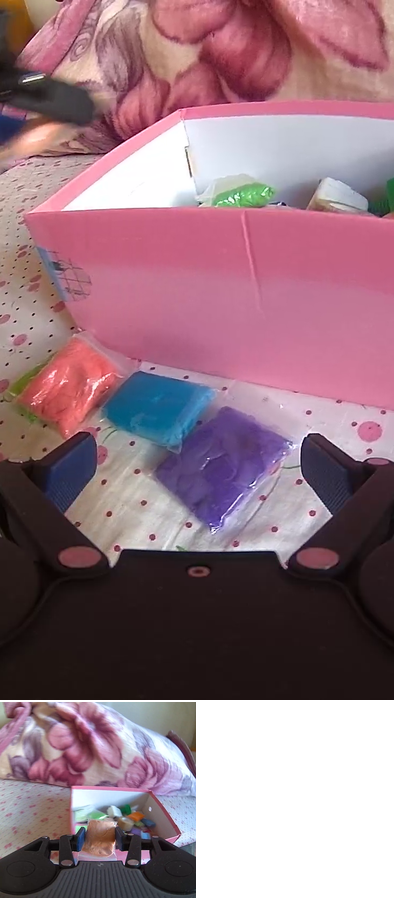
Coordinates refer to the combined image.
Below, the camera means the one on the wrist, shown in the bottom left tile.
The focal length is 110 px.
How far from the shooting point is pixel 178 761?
0.51 m

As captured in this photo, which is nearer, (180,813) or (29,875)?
(29,875)

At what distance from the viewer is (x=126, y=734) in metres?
0.44

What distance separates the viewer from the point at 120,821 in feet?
1.05

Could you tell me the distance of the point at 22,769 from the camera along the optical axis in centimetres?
41.6

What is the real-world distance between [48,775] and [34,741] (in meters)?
0.18

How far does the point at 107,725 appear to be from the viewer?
1.316 feet

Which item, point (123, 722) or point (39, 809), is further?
point (123, 722)

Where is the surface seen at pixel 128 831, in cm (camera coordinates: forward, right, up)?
(31.6, 9.0, -9.3)

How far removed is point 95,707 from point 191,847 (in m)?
0.71

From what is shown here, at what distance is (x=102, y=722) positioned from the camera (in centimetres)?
39.8

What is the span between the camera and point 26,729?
394mm

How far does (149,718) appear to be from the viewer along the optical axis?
0.88 m

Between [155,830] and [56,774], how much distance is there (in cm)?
45.1

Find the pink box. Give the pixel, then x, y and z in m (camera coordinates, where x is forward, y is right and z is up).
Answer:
(164, 810), at (0.313, 0.211, -0.033)

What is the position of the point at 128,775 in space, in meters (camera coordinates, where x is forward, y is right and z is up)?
(0.456, 0.127, 0.102)

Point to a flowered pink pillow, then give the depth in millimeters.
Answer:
[85, 744], 412 millimeters

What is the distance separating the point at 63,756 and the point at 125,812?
0.33m

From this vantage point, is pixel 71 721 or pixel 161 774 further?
pixel 161 774
